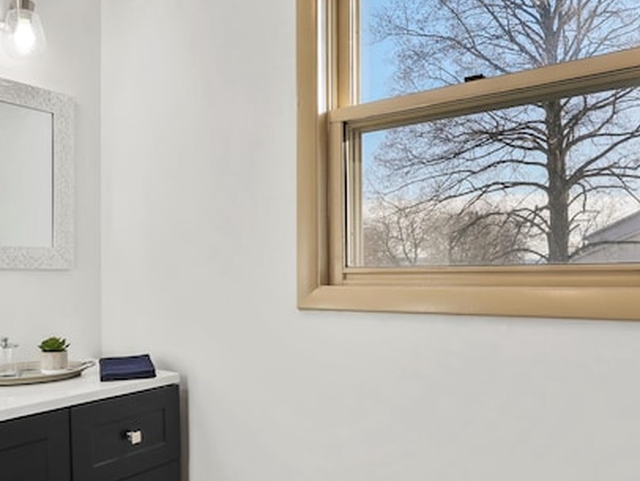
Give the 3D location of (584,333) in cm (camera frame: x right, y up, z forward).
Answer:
(54, -19, 129)

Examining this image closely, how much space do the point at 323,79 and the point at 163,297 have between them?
885mm

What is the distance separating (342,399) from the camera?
1.60 m

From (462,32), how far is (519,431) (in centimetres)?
97

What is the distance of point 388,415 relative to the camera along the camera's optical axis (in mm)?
1528

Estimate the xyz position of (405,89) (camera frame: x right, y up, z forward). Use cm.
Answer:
(23, 40, 164)

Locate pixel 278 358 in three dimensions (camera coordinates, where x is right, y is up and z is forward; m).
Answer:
(-0.12, -0.34, 1.72)

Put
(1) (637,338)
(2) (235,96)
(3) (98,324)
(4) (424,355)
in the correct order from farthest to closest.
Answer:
(3) (98,324) → (2) (235,96) → (4) (424,355) → (1) (637,338)

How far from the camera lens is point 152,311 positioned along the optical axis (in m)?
2.02

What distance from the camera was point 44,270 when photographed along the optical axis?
1.99 meters

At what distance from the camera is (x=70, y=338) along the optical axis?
2.07m

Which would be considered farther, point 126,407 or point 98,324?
point 98,324

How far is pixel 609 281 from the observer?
51.7 inches

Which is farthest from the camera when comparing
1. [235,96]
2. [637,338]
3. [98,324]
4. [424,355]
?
[98,324]

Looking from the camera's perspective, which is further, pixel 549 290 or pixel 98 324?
pixel 98 324

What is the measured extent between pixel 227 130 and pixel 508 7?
2.76ft

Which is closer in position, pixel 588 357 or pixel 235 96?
pixel 588 357

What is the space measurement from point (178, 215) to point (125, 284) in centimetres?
36

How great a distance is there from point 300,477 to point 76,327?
976mm

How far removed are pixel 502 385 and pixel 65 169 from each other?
5.14 feet

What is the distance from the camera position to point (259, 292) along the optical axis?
5.79 ft

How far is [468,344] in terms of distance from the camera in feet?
4.66

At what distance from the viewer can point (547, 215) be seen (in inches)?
56.1
